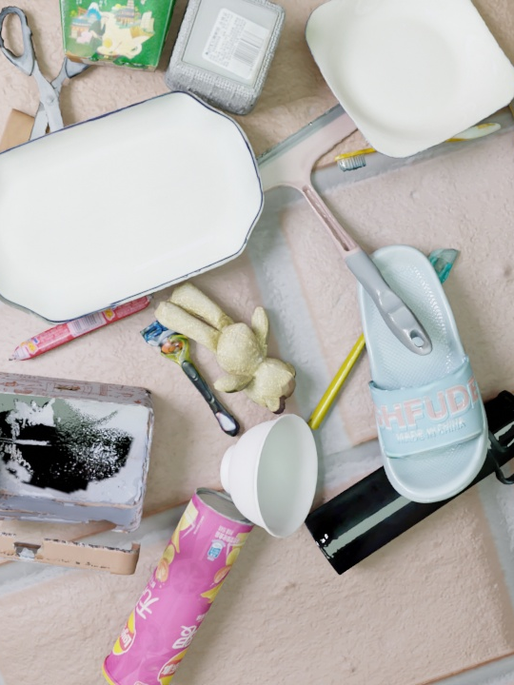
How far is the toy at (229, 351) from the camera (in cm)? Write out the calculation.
Edges: (177, 286), (283, 411)
Physical size across the line of sight ≈ 15.7 cm
Size in the image = √((283 - 177)² + (411 - 286)²) = 164 px
Focal length ≈ 870 px
Distance = focal length · physical size / size in the image = 870 · 15.7 / 164 = 83.3 cm
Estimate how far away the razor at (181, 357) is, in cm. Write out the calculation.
Edges: (150, 324), (241, 428)
Physical size across the line of sight ≈ 13.6 cm
Size in the image = √((241 - 150)² + (428 - 324)²) = 138 px
Distance = focal length · physical size / size in the image = 870 · 13.6 / 138 = 85.7 cm
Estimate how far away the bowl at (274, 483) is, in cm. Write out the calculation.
Edges: (281, 415), (281, 538)
Physical size across the line of sight ≈ 12.0 cm
Size in the image = 538 - 415 = 123 px
Distance = focal length · physical size / size in the image = 870 · 12.0 / 123 = 84.9 cm
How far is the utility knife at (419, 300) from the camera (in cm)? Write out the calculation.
Edges: (410, 246), (410, 387)
Physical size across the line of sight ≈ 14.0 cm
Size in the image = 387 - 246 = 141 px
Distance = focal length · physical size / size in the image = 870 · 14.0 / 141 = 86.4 cm
